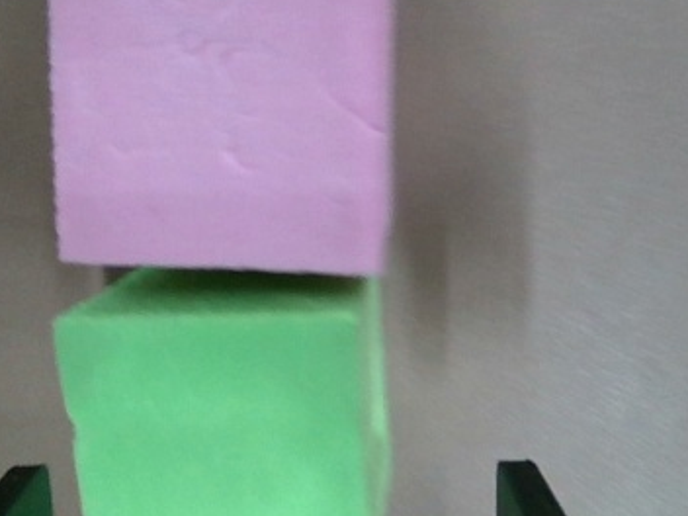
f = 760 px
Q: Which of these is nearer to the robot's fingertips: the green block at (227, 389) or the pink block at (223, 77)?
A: green block
